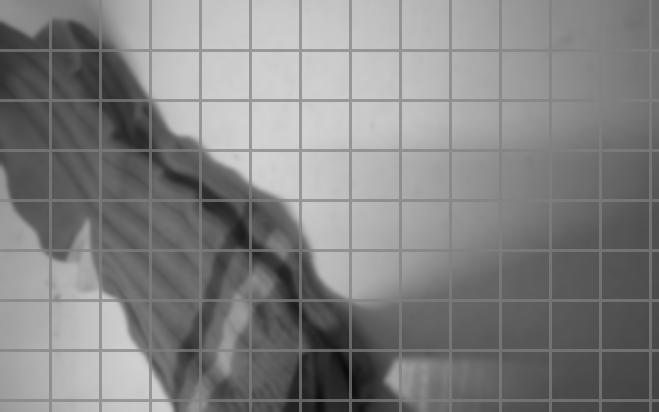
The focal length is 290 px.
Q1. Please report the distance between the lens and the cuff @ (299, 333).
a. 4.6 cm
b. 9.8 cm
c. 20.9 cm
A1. b. 9.8 cm

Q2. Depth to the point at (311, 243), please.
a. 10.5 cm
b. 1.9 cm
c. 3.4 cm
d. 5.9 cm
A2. a. 10.5 cm

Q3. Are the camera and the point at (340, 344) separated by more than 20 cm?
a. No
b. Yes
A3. a. No

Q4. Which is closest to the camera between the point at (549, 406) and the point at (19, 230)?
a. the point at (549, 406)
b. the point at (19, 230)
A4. a. the point at (549, 406)

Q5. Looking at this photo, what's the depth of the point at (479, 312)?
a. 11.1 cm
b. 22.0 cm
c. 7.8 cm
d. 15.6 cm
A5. c. 7.8 cm

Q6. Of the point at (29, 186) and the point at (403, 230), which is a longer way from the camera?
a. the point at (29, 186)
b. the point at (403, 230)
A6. a. the point at (29, 186)

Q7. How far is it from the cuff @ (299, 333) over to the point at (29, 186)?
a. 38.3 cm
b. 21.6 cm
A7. b. 21.6 cm

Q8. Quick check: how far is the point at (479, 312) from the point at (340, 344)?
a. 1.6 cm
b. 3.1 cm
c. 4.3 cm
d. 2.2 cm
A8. c. 4.3 cm

